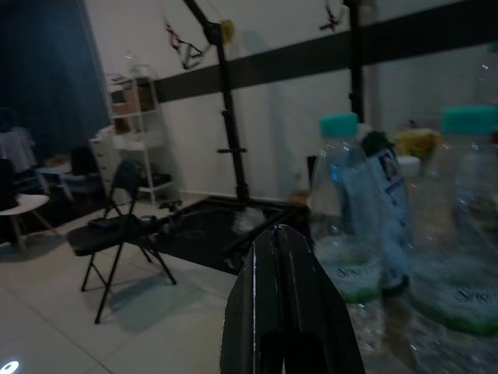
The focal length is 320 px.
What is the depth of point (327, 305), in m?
0.075
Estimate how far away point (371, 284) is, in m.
0.268
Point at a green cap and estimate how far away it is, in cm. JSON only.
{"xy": [341, 125], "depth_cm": 25.0}
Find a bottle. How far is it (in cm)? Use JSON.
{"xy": [345, 222], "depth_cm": 25.9}
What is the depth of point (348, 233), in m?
0.260
